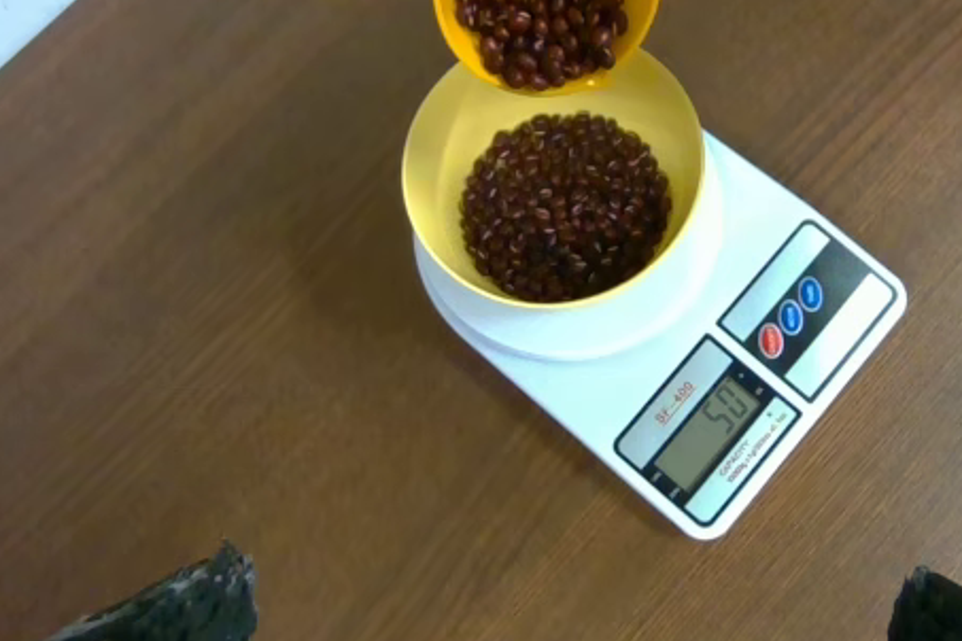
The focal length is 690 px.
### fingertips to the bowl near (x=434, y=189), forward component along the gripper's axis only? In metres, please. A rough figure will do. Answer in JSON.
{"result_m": 0.22}

